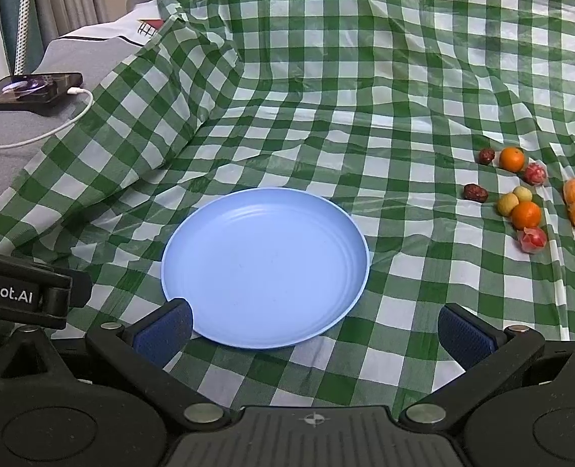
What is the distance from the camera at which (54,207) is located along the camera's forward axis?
32.5 cm

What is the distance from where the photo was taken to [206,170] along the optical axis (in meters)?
0.496

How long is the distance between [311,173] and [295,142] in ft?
0.245

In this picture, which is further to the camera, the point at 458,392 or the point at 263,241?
the point at 263,241

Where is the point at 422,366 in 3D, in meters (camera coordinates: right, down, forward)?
(0.110, 0.111, 0.285)

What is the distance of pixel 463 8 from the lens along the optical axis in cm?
51.4

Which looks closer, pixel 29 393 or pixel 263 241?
pixel 29 393

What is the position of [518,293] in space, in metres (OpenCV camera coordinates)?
(0.227, 0.063, 0.322)

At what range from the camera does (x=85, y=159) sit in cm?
38.3

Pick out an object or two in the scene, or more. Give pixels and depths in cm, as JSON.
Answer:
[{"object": "small fruits", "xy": [528, 195], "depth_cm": 39.7}]

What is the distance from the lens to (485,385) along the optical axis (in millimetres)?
63

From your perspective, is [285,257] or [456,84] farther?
[456,84]

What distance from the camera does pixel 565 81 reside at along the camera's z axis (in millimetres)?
491

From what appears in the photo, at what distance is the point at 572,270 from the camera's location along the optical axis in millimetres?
327

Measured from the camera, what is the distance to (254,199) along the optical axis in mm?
424

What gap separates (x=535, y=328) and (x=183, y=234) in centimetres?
36.2

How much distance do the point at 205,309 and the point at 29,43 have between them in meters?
0.799

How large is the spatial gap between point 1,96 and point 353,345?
1.632ft
